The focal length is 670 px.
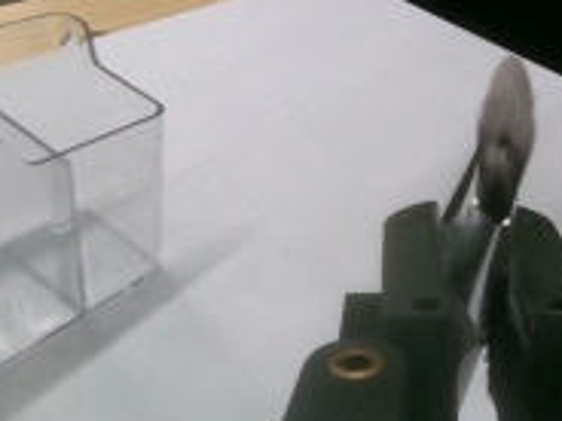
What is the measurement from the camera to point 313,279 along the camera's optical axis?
1.059 ft

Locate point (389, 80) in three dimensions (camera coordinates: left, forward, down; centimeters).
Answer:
(-8.0, 48.0, -9.5)

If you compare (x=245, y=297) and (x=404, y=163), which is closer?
(x=245, y=297)

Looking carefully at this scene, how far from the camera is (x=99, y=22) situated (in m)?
0.529

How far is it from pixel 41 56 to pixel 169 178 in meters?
0.104

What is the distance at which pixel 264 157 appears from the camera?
392mm

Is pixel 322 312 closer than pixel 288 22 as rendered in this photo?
Yes

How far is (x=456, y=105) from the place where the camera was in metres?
0.465

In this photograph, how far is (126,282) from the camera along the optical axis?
0.303 m

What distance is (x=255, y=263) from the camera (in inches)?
12.83

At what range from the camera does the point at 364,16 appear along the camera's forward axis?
559 mm

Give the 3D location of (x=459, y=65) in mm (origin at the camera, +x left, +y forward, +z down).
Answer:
(-143, 515, -116)

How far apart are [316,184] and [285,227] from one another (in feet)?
0.136

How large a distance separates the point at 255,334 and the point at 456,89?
277 mm

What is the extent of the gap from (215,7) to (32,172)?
0.336m

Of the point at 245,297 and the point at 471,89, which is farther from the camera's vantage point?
the point at 471,89

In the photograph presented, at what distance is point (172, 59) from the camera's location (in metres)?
0.462
